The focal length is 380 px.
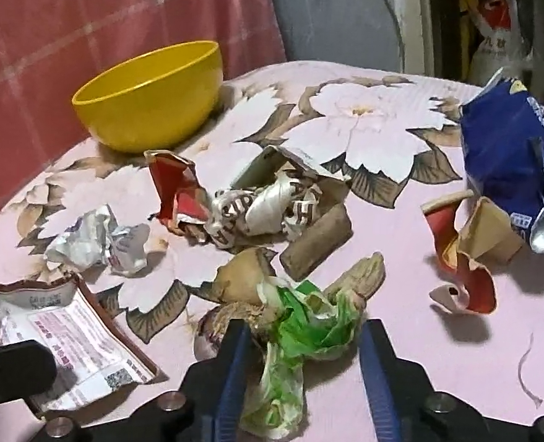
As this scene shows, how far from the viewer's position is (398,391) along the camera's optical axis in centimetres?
8.0

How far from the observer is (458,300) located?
0.10 meters

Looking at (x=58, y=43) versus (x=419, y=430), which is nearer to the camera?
(x=419, y=430)

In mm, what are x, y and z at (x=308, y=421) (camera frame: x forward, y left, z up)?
(105, -10, -61)

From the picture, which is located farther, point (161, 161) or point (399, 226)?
point (161, 161)

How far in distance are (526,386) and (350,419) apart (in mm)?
57

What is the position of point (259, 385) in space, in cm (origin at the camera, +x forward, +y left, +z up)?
(10.9, 0.5, -5.0)

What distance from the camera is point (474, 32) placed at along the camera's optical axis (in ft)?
3.93

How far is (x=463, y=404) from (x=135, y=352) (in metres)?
0.12

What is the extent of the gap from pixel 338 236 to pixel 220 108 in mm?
207

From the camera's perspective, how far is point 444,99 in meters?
0.22

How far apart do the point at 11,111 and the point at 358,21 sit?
0.56 m

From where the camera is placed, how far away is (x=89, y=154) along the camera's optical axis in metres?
0.32

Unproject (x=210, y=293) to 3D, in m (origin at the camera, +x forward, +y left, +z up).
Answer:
(0.169, 0.028, -0.032)

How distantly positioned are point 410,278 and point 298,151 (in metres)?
0.10

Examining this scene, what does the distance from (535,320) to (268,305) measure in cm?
9.3

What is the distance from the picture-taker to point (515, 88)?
155 mm

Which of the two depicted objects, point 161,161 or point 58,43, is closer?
point 161,161

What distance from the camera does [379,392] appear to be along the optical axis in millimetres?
89

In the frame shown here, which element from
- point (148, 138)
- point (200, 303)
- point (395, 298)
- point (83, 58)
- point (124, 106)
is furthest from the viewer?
point (83, 58)

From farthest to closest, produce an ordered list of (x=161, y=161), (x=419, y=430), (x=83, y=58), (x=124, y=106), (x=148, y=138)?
(x=83, y=58)
(x=148, y=138)
(x=124, y=106)
(x=161, y=161)
(x=419, y=430)

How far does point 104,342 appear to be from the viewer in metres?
0.14

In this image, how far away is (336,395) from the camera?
11.0 centimetres
